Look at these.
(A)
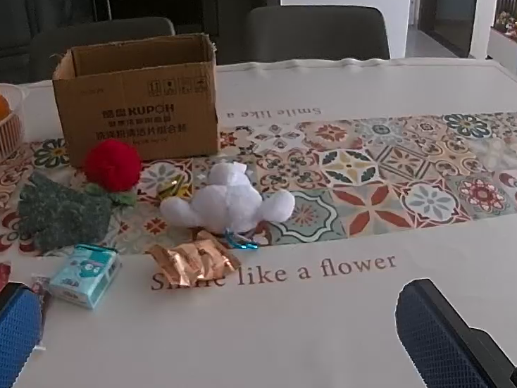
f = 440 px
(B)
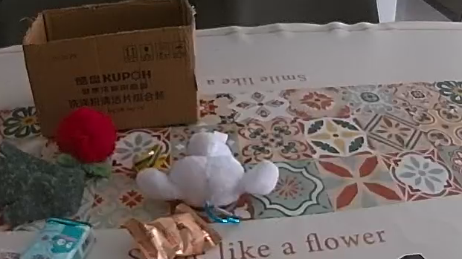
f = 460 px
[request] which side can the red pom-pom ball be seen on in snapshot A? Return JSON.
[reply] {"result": "left"}
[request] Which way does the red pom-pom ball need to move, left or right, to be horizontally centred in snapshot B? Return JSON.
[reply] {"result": "right"}
